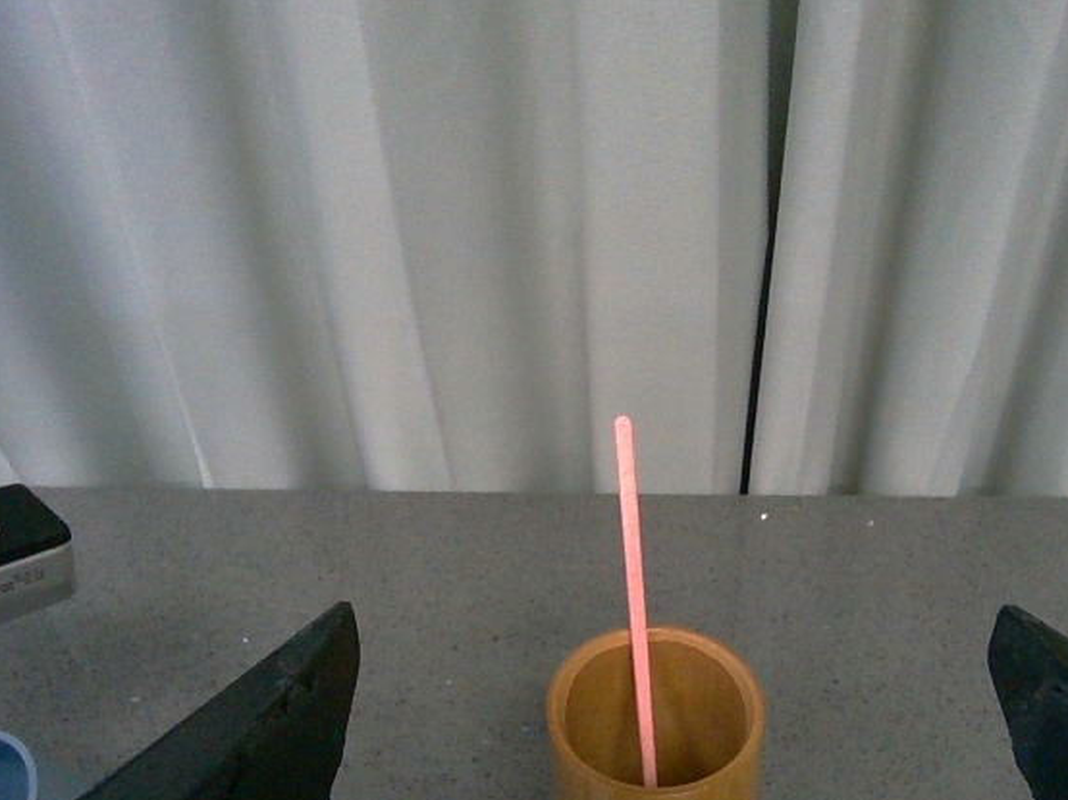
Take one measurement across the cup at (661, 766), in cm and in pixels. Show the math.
Actual size ≈ 7.1 cm
Endpoints: (556, 766), (758, 766)
Size in pixels = 758 - 556 = 202 px
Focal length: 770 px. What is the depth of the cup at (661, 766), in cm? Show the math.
Distance = focal length * actual size / size in pixels = 770 * 7.1 / 202 = 27.1 cm
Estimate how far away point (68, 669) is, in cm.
48.4
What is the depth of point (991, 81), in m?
0.48
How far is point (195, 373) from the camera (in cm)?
60.6
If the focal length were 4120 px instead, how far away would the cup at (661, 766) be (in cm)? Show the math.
Distance = focal length * actual size / size in pixels = 4120 * 7.1 / 202 = 144.8 cm
